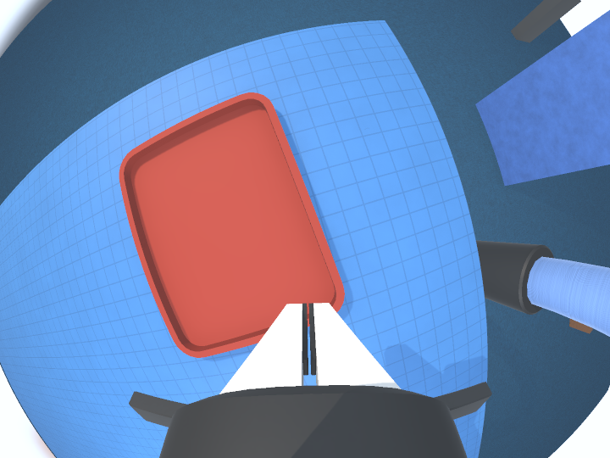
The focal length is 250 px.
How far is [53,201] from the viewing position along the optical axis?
0.721 ft

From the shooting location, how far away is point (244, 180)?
221 mm

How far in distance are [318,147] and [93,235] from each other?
10.84 inches

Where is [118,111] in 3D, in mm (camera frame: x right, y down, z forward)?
(-228, -143, 221)

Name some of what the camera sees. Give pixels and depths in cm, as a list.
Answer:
- tray (225, 226): 22.1 cm

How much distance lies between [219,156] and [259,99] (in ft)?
0.214

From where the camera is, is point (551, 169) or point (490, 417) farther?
point (490, 417)

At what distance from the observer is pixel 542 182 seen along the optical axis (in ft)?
3.896

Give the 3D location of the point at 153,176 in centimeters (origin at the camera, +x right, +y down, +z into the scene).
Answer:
(-15.5, -5.3, 21.9)

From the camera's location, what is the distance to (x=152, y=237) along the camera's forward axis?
0.720ft

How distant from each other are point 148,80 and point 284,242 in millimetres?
1627

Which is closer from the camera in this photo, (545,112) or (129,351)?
(129,351)

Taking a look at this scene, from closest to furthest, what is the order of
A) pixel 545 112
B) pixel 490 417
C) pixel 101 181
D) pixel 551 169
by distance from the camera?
1. pixel 101 181
2. pixel 545 112
3. pixel 551 169
4. pixel 490 417

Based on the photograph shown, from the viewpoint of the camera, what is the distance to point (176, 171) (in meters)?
0.220

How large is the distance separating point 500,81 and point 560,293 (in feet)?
6.240

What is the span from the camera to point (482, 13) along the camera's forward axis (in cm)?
118.2

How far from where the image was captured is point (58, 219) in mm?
220

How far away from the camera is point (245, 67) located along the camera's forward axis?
22.3cm
